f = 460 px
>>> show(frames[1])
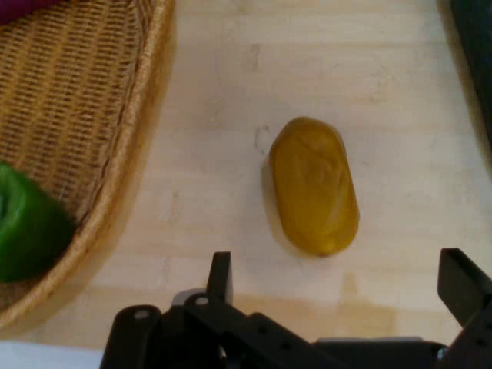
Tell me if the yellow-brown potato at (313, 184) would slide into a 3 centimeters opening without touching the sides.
no

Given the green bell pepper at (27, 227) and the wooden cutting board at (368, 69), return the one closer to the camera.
the green bell pepper

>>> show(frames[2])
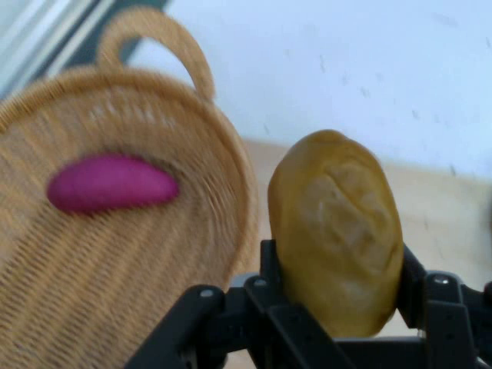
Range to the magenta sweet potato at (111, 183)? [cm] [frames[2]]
40.0 centimeters

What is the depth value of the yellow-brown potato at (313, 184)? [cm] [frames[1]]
28.2 centimeters

